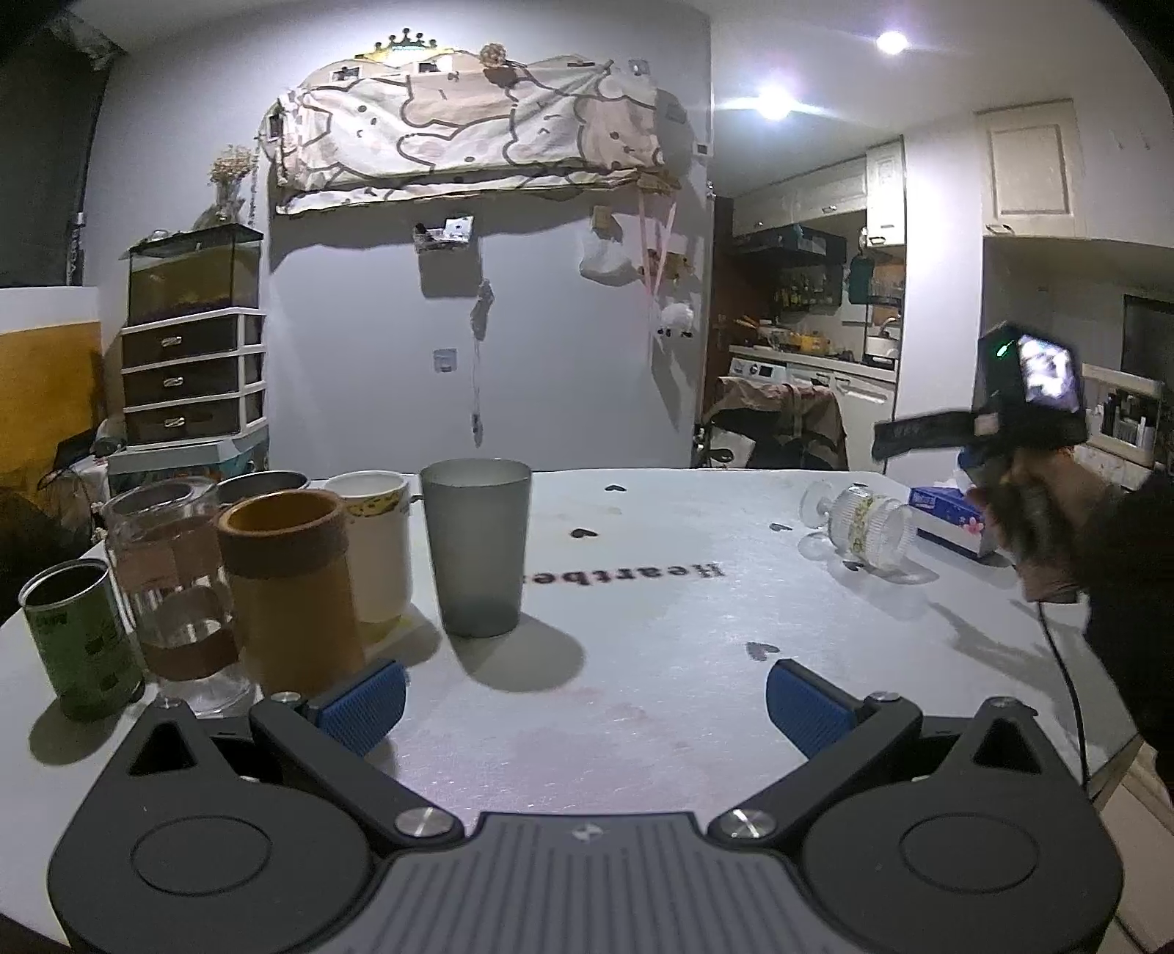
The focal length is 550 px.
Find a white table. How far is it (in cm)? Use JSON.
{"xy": [661, 588], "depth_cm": 46.0}
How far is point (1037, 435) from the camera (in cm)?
26.8
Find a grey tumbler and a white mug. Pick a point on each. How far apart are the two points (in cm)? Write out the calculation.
Grey tumbler: at (478, 547), depth ≈ 35.2 cm
White mug: at (375, 544), depth ≈ 35.2 cm
Difference across the image ≈ 7.2 cm
Depth difference = 35.2 − 35.2 = 0.0 cm
Total distance = √(difference across the image² + depth difference²) = √(7.2² + 0.0²) = 7.2 cm
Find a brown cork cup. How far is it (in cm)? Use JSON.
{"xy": [290, 588], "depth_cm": 23.8}
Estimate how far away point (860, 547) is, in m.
0.503
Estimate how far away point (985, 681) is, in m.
0.322
